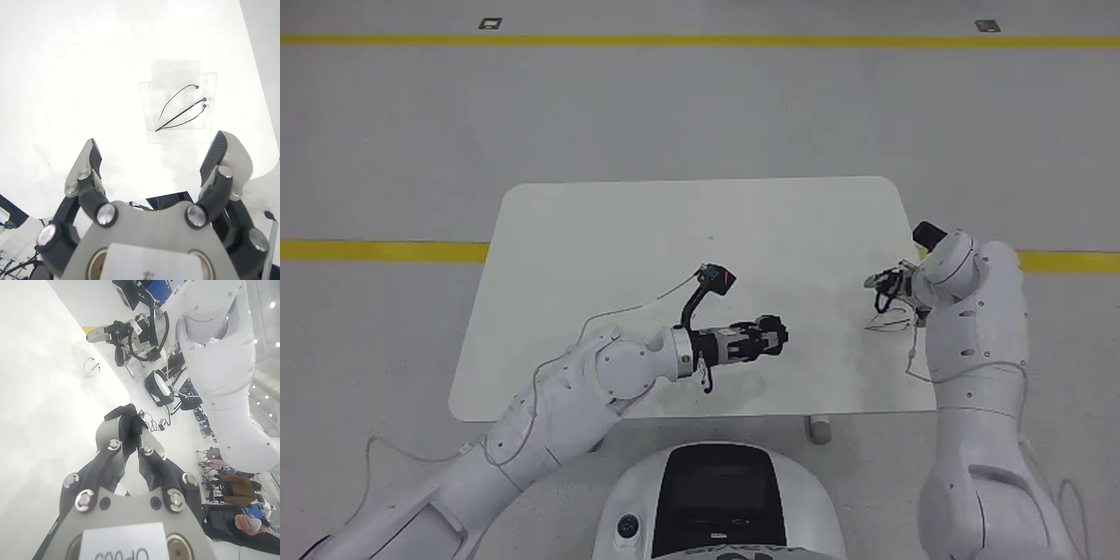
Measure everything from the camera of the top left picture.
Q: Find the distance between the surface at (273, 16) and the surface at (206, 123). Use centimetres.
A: 86.2 centimetres
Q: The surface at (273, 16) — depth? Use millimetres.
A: 469 millimetres
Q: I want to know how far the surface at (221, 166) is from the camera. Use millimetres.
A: 74 millimetres
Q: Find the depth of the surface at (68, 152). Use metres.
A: 0.333 metres
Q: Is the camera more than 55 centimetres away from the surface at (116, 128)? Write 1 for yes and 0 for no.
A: 0
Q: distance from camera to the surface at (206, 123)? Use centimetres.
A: 18.6 centimetres
